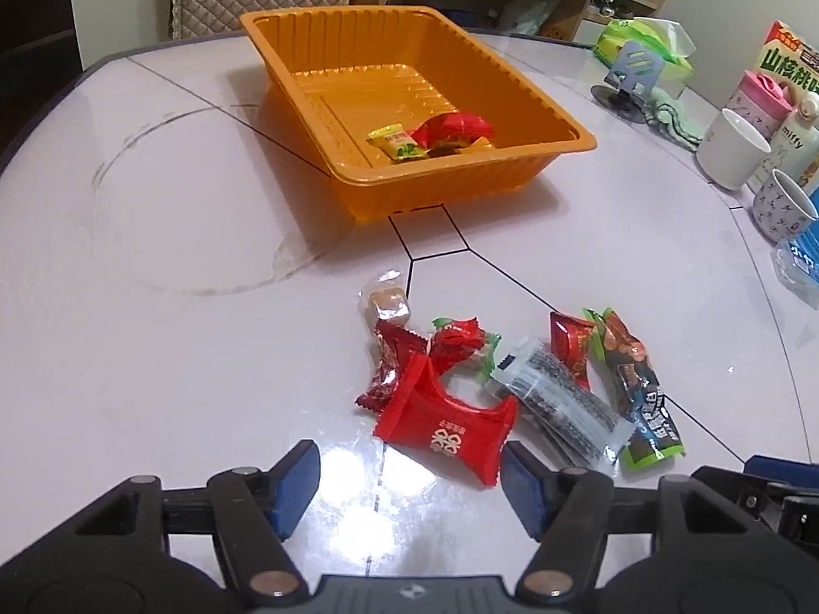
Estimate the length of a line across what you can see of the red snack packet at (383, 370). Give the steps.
Real size ≈ 4.8 cm
Opposite edges: (365, 408), (404, 329)
Size in pixels = √((404 − 365)² + (408 − 329)²) = 88 px
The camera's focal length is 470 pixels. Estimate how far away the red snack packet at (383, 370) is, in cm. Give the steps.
Distance from the camera = focal length × real size / size in pixels = 470 × 4.8 / 88 = 25.6 cm
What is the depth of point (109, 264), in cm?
25.8
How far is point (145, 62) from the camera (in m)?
0.39
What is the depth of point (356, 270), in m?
0.30
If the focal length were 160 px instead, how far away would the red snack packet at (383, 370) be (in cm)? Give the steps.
Distance from the camera = focal length × real size / size in pixels = 160 × 4.8 / 88 = 8.7 cm
